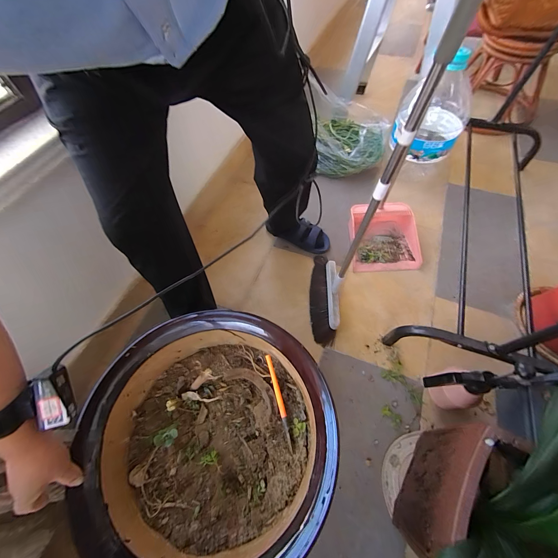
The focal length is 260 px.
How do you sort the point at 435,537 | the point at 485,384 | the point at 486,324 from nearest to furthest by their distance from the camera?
the point at 435,537 → the point at 485,384 → the point at 486,324

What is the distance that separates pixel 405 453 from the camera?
66.6 centimetres

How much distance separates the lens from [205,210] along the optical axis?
109.8 centimetres

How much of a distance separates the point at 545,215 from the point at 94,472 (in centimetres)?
168.0

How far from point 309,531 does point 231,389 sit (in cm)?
28.3

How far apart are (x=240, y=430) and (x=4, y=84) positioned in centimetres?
84.2

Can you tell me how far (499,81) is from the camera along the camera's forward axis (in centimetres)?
147.2

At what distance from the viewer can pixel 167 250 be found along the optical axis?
1.850ft

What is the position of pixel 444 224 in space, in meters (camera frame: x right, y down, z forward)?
(0.658, -0.215, 1.038)

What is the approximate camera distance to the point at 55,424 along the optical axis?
31.8 cm

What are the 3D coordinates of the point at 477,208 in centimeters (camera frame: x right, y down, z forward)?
(82.6, -29.4, 108.9)

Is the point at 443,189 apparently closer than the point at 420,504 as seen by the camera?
No

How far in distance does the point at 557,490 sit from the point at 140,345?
71.5cm

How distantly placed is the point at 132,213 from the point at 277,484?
57.4 cm

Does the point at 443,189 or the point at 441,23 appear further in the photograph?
the point at 443,189

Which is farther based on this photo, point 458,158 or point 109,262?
point 458,158

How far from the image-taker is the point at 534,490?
39.5 cm

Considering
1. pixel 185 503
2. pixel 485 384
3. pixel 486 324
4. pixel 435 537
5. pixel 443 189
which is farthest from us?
pixel 443 189

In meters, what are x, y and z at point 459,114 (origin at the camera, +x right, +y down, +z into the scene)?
(0.673, -0.612, 0.971)

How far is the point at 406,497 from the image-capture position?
0.565 meters

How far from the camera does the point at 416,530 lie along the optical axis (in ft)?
1.598

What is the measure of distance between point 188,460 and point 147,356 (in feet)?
0.728

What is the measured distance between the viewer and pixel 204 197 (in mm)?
1131
